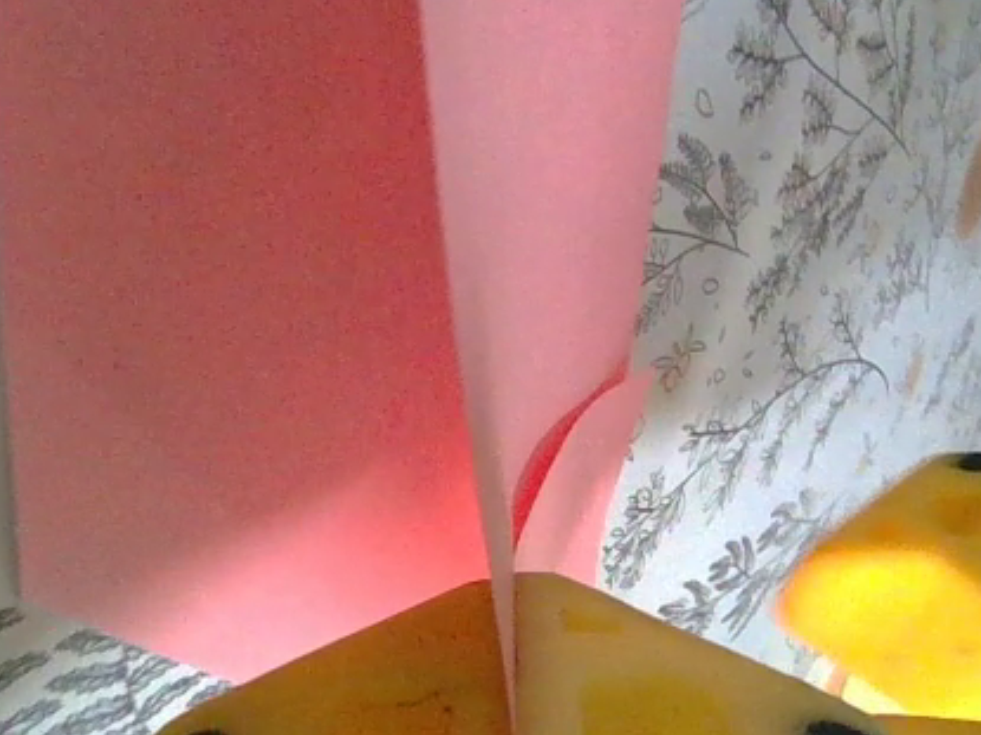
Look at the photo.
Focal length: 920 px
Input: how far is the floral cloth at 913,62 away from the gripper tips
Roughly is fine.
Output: 19 cm
